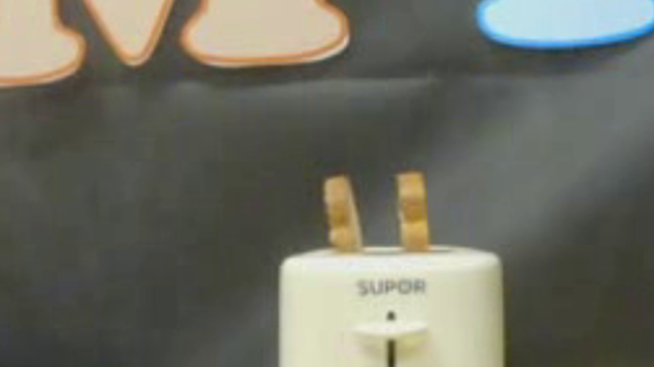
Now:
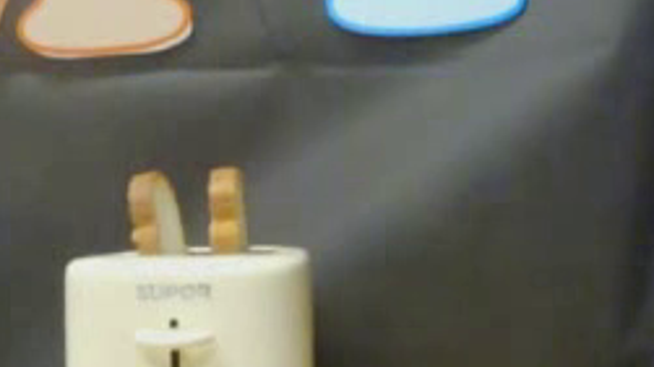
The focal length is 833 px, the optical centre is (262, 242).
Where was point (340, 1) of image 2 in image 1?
[490, 14]
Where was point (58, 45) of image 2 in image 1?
[221, 54]
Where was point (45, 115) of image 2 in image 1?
[209, 122]
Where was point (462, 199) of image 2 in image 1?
[609, 202]
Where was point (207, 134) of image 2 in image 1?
[368, 140]
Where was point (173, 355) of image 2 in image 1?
[389, 345]
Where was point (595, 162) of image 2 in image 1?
out of view
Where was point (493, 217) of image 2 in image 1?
[638, 219]
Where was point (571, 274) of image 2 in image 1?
out of view
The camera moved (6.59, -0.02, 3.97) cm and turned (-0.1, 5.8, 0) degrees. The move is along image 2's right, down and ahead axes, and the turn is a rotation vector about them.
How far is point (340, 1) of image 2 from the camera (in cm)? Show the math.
In image 1: (490, 14)
Lens distortion: too large to triangulate
Depth by eye: about 68.0 cm
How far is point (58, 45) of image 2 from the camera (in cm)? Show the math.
In image 1: (221, 54)
Lens distortion: too large to triangulate
Depth by eye: about 69.2 cm
